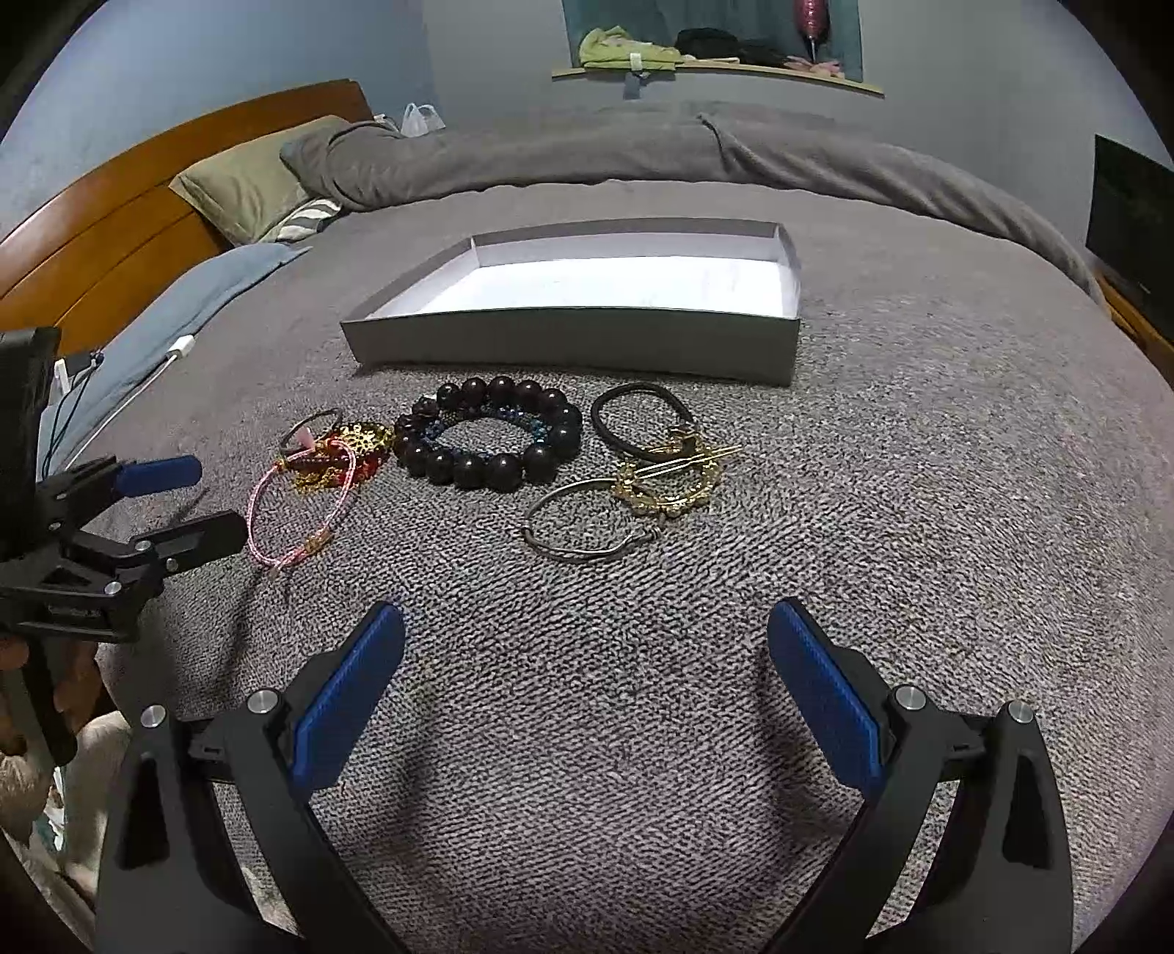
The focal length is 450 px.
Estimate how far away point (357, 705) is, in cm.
7.9
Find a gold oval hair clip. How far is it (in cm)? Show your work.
Location: (629, 485)
Edge pixels: (529, 545), (721, 473)
Size in pixels = sqrt((721 - 529)^2 + (545 - 473)^2) = 205 px
Real size ≈ 7.5 cm
Distance = focal length * real size / size in pixels = 450 * 7.5 / 205 = 16.5 cm
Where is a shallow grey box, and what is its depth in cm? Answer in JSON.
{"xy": [735, 346], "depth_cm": 19.6}
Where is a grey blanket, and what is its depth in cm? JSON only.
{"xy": [365, 166], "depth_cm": 84.2}
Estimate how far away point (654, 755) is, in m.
0.11
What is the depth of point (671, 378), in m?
0.22
